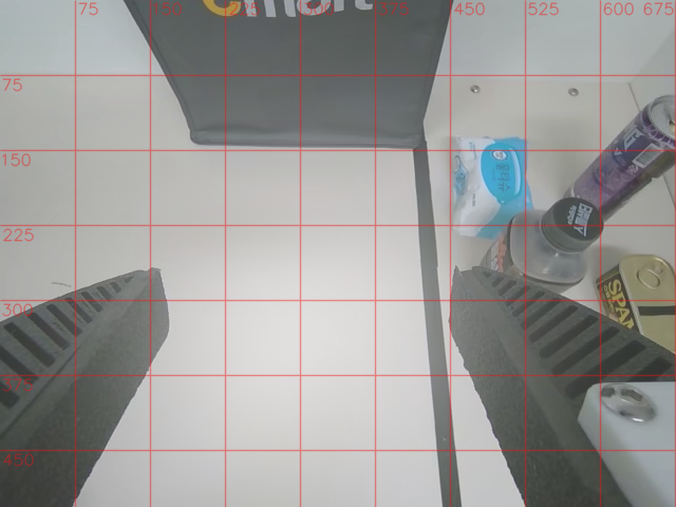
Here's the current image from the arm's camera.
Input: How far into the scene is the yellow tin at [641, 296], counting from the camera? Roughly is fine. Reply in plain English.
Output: Around 42 cm.
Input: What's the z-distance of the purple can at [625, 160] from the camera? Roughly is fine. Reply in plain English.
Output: The depth is 41 cm.
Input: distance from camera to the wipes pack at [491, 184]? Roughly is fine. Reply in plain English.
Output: Around 46 cm.
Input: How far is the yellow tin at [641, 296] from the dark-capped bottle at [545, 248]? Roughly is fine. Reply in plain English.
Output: About 17 cm.
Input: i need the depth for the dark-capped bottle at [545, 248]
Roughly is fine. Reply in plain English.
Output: Somewhere near 33 cm.
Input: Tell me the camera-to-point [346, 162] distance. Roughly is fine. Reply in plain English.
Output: The camera is 54 cm from point [346, 162].
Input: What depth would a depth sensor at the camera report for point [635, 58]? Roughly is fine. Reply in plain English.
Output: Roughly 58 cm.
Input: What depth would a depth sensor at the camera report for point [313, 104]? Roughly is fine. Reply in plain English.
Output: Depth: 49 cm.
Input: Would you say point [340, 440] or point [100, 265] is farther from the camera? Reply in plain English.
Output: Point [100, 265], by depth.
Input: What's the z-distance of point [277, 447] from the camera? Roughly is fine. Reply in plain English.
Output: That's 39 cm.
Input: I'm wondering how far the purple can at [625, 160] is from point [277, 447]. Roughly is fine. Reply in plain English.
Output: Looks like 44 cm.
